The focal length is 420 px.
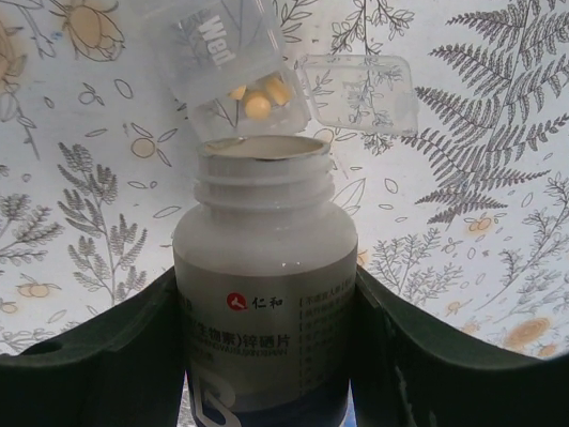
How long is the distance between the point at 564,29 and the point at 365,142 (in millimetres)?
94

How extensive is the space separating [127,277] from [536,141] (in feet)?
0.72

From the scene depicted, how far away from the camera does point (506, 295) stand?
308 mm

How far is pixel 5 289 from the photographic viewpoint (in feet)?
0.66

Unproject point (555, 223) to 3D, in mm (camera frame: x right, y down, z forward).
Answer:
(169, 6, 265)

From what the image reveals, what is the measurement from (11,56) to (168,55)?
0.06m

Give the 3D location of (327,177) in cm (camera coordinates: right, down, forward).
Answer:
(1.1, -0.9, 10.3)

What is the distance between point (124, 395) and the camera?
2.98 inches

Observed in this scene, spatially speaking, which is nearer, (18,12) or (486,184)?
(18,12)

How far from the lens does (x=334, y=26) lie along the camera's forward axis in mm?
156

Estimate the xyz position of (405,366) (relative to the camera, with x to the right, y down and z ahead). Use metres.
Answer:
(0.022, 0.028, 0.077)

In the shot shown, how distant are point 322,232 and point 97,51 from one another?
0.342 feet

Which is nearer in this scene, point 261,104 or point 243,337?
point 243,337

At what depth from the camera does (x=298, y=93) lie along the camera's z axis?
6.74 inches

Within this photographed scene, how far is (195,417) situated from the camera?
0.402ft

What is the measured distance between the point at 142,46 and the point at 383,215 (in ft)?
0.47

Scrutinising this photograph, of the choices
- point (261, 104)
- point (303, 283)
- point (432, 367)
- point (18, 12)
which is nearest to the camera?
point (432, 367)

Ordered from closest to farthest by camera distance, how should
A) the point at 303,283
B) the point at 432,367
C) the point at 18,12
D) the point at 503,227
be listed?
the point at 432,367
the point at 303,283
the point at 18,12
the point at 503,227

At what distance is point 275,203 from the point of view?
0.310 ft

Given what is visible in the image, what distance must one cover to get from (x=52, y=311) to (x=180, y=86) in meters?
0.15

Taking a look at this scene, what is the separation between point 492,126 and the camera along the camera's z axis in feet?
0.67

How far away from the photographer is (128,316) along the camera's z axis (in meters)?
0.09

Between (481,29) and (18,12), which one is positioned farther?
(481,29)
